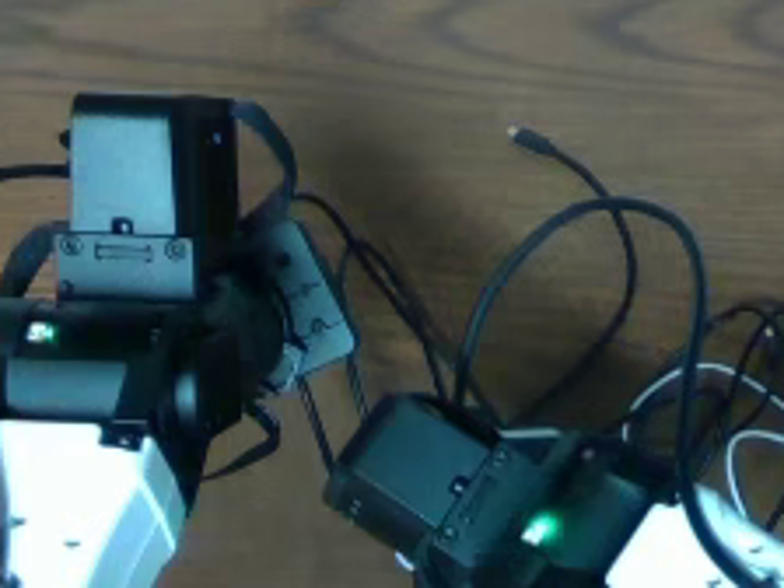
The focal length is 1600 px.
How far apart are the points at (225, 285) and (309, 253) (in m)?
0.05
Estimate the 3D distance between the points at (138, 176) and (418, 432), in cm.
14.0
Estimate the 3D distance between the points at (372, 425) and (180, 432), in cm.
9.7
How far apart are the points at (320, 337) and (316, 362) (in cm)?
1.1
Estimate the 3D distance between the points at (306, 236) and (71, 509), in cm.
23.4
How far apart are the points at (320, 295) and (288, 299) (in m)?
0.01
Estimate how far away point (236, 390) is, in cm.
58.2
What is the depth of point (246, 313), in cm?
64.4
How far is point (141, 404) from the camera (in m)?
0.51
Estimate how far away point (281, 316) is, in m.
0.69
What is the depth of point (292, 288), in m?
0.70
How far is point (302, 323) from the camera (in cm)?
69.9
